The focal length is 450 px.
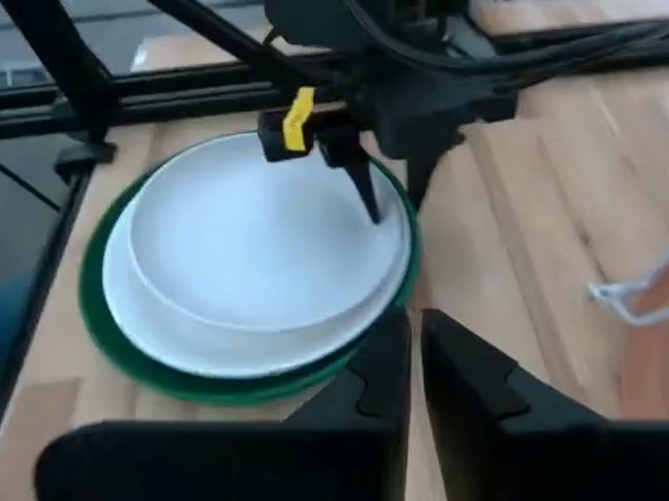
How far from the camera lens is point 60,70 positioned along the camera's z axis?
0.484m

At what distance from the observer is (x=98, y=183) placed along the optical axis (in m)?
0.472

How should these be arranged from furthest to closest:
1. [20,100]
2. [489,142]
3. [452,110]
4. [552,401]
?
1. [20,100]
2. [489,142]
3. [452,110]
4. [552,401]

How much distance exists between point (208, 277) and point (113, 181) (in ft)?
0.673

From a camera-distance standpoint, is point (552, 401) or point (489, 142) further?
point (489, 142)

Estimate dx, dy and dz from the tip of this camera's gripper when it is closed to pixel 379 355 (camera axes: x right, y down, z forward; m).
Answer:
(-0.013, -0.001, -0.031)

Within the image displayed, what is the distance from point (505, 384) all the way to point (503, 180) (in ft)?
1.239

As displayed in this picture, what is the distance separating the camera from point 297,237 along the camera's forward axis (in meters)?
0.355

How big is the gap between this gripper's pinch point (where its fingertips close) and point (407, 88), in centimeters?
18.8

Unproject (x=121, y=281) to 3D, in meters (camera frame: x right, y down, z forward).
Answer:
(-0.147, 0.022, 0.327)

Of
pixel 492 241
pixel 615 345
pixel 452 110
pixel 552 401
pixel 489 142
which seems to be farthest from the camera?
pixel 489 142

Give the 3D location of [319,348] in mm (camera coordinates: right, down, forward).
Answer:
(-9, 63, 289)

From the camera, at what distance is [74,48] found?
0.474m

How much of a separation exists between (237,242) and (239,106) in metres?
0.227

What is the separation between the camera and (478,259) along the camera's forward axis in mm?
360

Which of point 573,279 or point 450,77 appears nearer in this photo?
point 450,77

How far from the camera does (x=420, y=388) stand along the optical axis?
3.68 inches

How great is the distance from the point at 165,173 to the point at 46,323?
155 millimetres

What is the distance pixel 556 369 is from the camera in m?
0.299

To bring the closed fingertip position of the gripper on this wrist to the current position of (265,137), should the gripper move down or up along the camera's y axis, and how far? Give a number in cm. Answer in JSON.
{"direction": "up", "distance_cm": 9.1}

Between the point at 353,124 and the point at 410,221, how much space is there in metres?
0.092

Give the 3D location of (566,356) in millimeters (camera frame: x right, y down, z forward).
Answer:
(164, 75, 303)

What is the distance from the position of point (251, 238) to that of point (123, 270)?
0.092m

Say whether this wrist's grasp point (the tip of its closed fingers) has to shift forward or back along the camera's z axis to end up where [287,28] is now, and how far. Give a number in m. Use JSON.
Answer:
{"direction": "forward", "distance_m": 0.120}

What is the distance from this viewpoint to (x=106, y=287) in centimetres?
32.7

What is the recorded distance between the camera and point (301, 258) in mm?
344

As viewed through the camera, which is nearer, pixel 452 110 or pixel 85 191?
pixel 452 110
